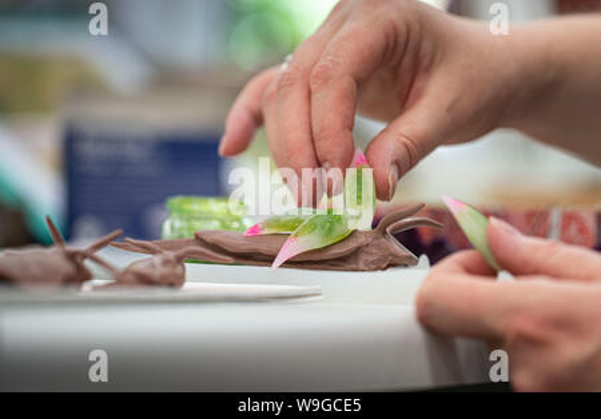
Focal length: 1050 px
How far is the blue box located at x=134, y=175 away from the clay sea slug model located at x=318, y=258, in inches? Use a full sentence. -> The distance of the blue box located at x=134, y=175 from the clay sea slug model located at x=318, y=258 is about 21.8 in.
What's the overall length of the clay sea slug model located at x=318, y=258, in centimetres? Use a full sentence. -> The longest visible dimension of the clay sea slug model located at x=318, y=258 is 11.3 cm.
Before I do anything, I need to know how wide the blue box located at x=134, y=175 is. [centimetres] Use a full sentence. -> The span of the blue box located at x=134, y=175 from edge to edge is 13.2 cm.
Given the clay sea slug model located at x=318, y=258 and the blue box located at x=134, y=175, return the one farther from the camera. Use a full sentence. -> In this photo, of the clay sea slug model located at x=318, y=258 and the blue box located at x=134, y=175, the more distant one is the blue box.
